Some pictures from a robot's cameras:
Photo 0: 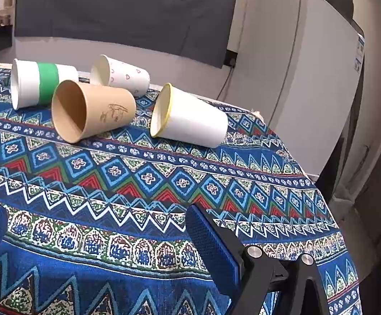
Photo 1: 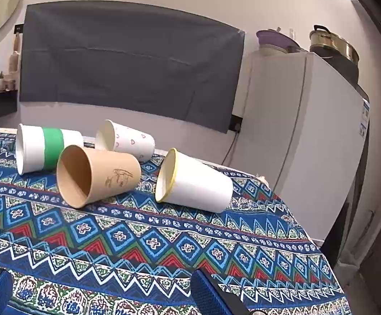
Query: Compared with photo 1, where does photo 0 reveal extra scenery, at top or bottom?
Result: Bottom.
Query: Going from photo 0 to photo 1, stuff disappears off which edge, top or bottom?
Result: Bottom.
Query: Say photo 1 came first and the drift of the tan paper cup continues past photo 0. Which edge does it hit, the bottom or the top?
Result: The top.
